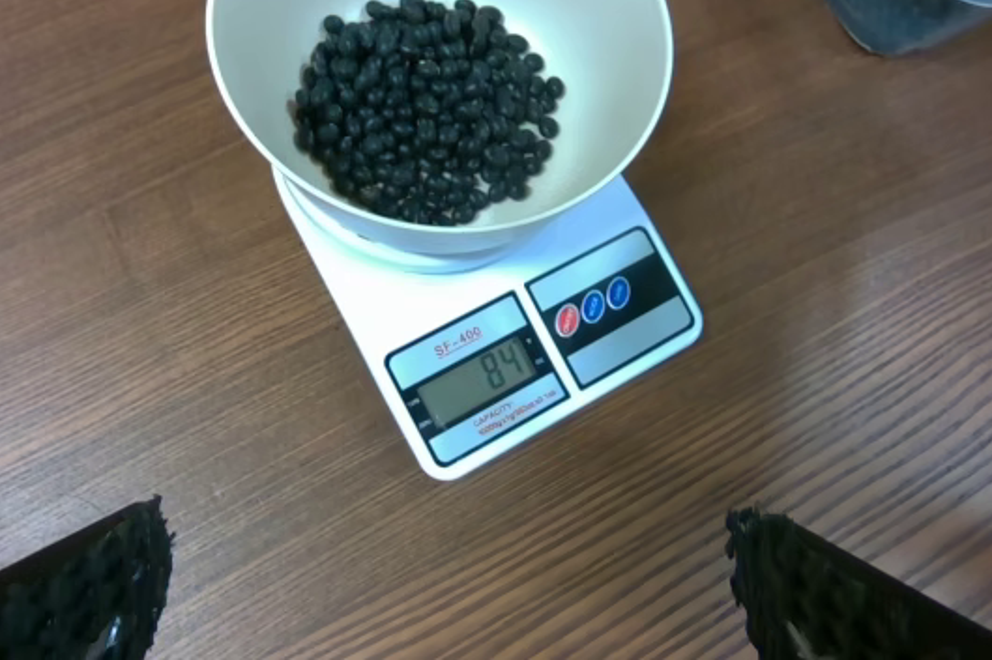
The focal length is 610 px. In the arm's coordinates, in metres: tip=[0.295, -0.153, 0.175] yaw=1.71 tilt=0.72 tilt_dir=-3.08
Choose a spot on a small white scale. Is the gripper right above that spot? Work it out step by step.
Small white scale: at (498, 341)
Spot straight below the gripper: (434, 505)
Offset right in the image ≈ 0.026 m
Offset up in the image ≈ 0.072 m
Image right, in the arm's axes = (cos(yaw), sin(yaw)) = (cos(1.71), sin(1.71)) = (-0.139, 0.990)
Image up, in the arm's axes = (-sin(yaw), cos(yaw)) = (-0.990, -0.139)
Move = offset right × image right + offset up × image up = 0.026 × (-0.139, 0.990) + 0.072 × (-0.990, -0.139) = (-0.075, 0.016) m
Target = tip + move = (0.295, -0.153) + (-0.075, 0.016) = (0.220, -0.137) m
Distance to move = √((-0.075)² + 0.016²) = 0.077 m
Lined up (within 0.02 m)? 0.077 ≥ 0.02, so no
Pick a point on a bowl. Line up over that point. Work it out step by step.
Bowl: at (599, 30)
Spot straight below the gripper: (434, 505)
Offset right in the image ≈ 0.064 m
Offset up in the image ≈ 0.200 m
Image right, in the arm's axes = (cos(yaw), sin(yaw)) = (cos(1.71), sin(1.71)) = (-0.139, 0.990)
Image up, in the arm's axes = (-sin(yaw), cos(yaw)) = (-0.990, -0.139)
Move = offset right × image right + offset up × image up = 0.064 × (-0.139, 0.990) + 0.200 × (-0.990, -0.139) = (-0.207, 0.036) m
Target = tip + move = (0.295, -0.153) + (-0.207, 0.036) = (0.088, -0.117) m
Distance to move = √((-0.207)² + 0.036²) = 0.210 m
Lined up before moving (within 0.02 m)? 0.210 ≥ 0.02, so no
